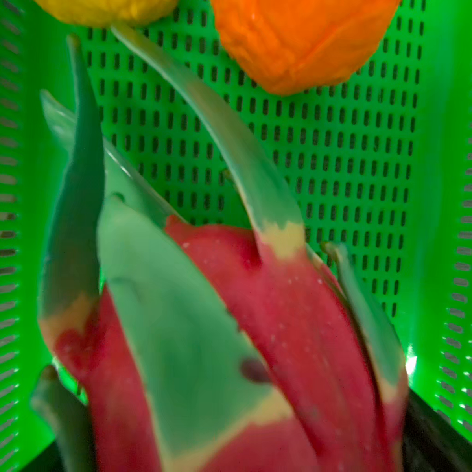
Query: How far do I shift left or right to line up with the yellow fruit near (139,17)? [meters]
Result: Around 0.056 meters left.
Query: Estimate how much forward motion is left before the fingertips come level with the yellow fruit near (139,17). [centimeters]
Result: 8.2 centimeters ahead.
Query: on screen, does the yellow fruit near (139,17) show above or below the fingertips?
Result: The yellow fruit near (139,17) appears above the fingertips in the camera image.
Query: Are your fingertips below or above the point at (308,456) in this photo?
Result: The fingertips appear above the point at (308,456) in the photo.
